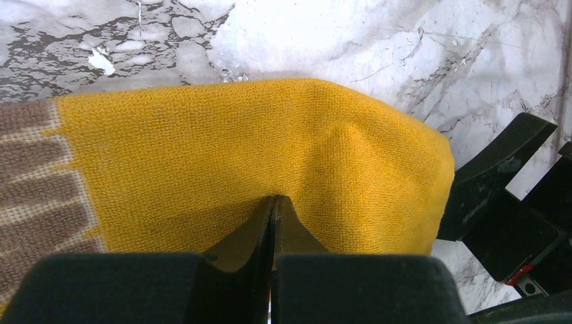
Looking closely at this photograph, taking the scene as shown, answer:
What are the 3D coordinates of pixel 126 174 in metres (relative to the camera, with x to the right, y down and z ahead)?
(-0.061, 0.003, 0.109)

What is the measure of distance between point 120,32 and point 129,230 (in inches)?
2.96

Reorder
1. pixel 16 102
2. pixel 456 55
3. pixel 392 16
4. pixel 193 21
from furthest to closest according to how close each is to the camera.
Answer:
pixel 456 55 > pixel 392 16 > pixel 193 21 > pixel 16 102

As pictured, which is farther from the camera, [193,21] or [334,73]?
[334,73]

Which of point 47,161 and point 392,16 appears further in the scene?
point 392,16

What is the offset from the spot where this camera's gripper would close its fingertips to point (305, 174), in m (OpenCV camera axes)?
(0.016, -0.014, 0.002)

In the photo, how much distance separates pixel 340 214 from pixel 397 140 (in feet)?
0.17

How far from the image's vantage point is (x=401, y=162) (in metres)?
0.16

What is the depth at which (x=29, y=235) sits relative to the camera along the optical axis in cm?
9.8

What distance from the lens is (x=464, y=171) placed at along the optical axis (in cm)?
19.3

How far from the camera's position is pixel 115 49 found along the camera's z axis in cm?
10.7

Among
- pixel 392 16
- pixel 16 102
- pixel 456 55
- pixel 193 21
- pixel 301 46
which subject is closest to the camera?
pixel 16 102

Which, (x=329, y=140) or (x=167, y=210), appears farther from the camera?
(x=329, y=140)

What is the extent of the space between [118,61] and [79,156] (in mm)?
37

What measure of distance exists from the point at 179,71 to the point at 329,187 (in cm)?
8.8

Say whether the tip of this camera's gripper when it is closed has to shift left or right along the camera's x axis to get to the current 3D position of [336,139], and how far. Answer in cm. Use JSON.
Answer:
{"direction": "right", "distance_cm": 3.1}

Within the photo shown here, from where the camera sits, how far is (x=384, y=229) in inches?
6.13

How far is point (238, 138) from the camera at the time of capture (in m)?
0.13

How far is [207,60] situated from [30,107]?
63 mm

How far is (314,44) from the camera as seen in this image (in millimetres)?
151

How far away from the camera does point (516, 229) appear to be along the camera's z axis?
184 millimetres

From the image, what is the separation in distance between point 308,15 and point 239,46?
4.2 cm

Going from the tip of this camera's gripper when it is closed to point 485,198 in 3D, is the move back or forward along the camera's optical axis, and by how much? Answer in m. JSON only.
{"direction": "forward", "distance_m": 0.047}

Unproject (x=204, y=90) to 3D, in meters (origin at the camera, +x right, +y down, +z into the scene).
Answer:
(-0.034, -0.030, 0.117)

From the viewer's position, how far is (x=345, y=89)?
0.15 m

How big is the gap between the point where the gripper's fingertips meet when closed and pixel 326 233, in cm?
3.2

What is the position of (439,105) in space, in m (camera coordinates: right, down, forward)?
(0.112, -0.045, 0.216)
